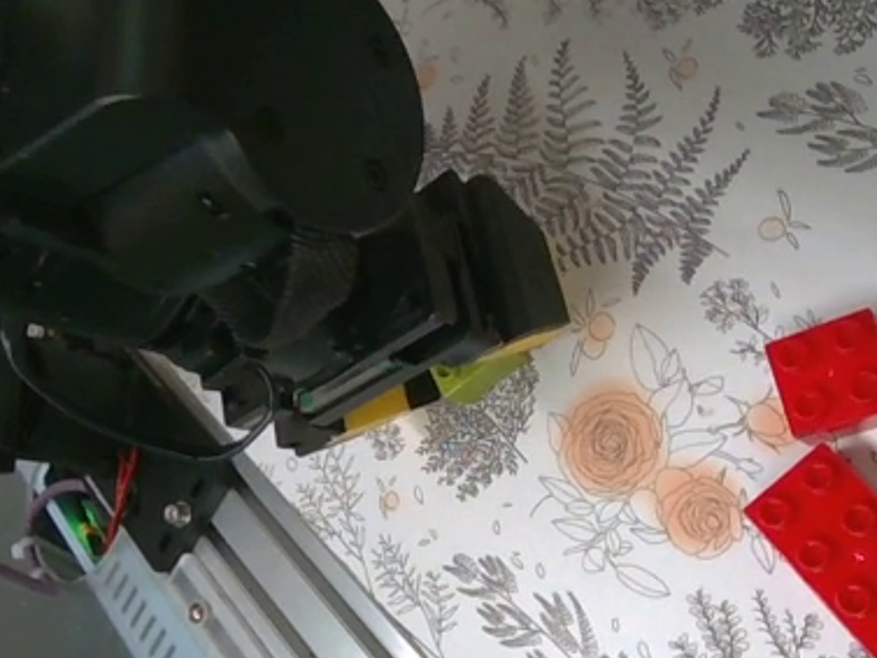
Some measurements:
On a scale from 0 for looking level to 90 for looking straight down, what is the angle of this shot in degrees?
52
